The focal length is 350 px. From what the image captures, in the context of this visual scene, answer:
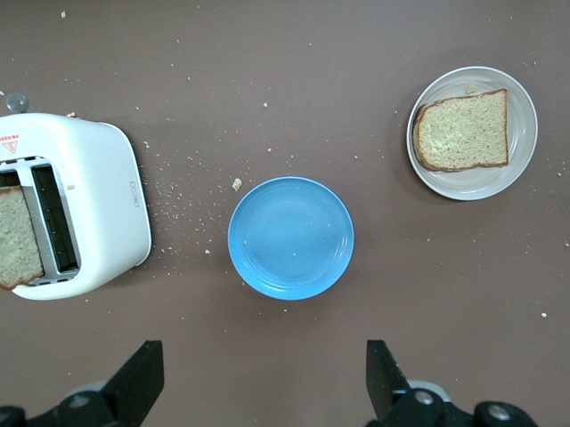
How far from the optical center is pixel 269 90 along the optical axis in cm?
53.1

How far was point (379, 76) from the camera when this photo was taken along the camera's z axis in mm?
528

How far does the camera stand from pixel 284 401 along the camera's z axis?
1.994 feet

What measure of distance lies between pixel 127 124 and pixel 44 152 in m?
0.171

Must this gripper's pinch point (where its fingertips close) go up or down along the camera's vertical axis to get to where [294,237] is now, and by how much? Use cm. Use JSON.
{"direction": "up", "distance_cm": 2.9}

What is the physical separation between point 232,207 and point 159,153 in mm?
144

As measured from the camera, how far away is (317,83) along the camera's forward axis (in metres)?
0.529

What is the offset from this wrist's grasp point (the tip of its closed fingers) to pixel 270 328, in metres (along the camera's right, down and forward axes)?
(-0.020, 0.128, 0.424)

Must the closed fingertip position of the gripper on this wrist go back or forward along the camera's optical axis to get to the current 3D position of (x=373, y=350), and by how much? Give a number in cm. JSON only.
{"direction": "back", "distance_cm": 2.5}

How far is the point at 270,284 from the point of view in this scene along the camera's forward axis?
1.848 feet

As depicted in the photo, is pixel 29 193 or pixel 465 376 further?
pixel 465 376

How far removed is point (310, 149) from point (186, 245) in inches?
10.00

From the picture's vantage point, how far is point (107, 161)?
17.74 inches

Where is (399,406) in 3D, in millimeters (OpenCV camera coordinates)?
(33, 56, 101)

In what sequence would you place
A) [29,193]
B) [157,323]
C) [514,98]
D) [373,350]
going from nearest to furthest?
1. [373,350]
2. [29,193]
3. [514,98]
4. [157,323]

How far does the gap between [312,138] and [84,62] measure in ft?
1.214

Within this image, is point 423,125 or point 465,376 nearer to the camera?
point 423,125

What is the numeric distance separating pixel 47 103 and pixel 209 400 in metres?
0.562

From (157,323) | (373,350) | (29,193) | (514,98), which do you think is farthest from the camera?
(157,323)

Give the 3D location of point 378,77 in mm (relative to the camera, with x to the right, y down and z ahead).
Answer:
(140, -215, 528)

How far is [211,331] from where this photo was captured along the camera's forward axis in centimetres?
58.9

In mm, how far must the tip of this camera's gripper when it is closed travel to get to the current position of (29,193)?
384

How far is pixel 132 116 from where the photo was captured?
0.537 metres

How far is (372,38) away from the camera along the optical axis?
0.520 m

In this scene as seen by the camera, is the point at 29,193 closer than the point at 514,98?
Yes

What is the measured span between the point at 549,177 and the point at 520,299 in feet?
0.677

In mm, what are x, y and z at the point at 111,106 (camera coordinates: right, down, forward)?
(-276, -174, 535)
